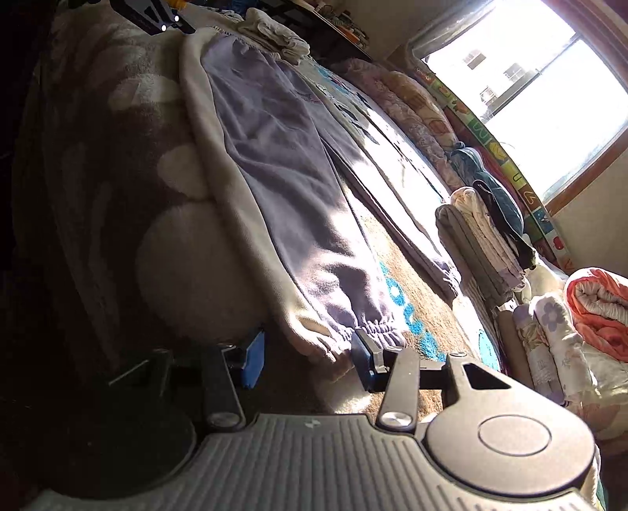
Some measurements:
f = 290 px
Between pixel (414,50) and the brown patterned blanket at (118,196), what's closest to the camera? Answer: The brown patterned blanket at (118,196) is nearer.
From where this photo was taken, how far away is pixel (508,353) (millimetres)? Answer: Maybe 445 millimetres.
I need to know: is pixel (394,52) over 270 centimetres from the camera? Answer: No
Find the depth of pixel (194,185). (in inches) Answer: The camera is 7.1 inches from pixel (194,185).
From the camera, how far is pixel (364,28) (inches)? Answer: Its depth is about 66.3 inches.
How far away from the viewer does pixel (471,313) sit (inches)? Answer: Its depth is about 15.9 inches.
